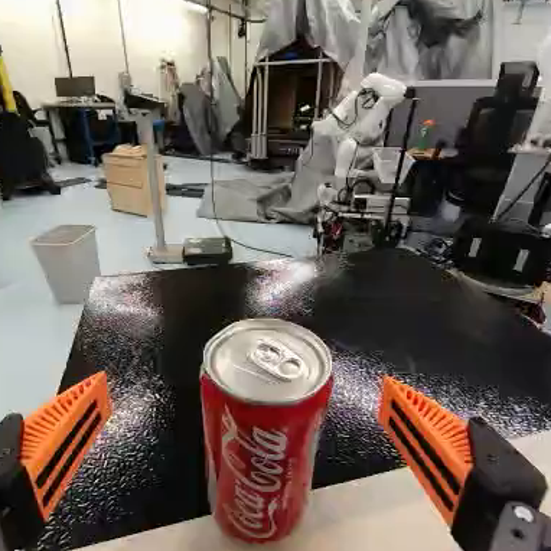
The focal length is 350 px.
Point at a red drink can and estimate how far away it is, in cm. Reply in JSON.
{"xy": [266, 452], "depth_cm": 13.8}
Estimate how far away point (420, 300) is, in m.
0.398
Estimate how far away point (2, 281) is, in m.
2.220
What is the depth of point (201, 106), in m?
6.808
